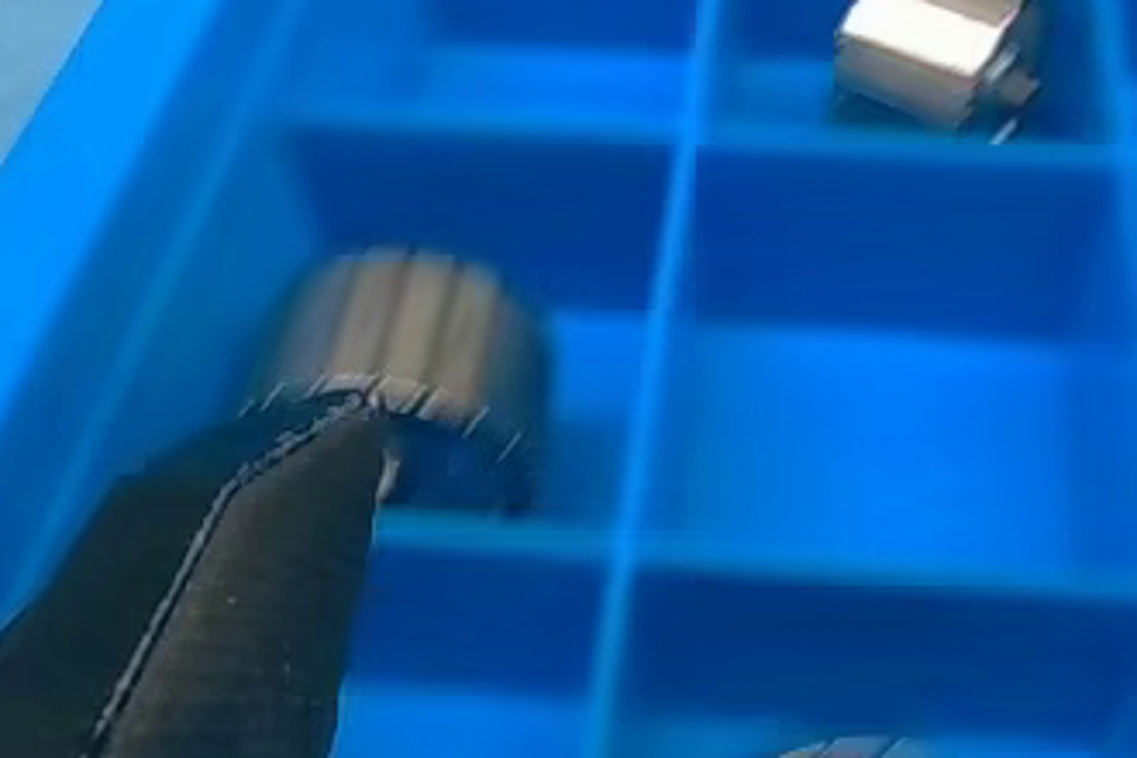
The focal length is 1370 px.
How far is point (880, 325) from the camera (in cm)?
18.0
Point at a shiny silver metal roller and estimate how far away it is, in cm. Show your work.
Pixel: (415, 335)
Edges: (267, 359), (544, 394)
Span in pixels = sqrt((544 - 267)^2 + (394 - 359)^2) = 279 px
Physical span ≈ 3.0 cm
Depth = focal length * physical span / span in pixels = 1370 * 3.0 / 279 = 14.7 cm
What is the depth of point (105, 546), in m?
0.070
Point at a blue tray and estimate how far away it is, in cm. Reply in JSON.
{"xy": [921, 456], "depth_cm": 16.8}
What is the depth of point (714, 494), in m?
0.168
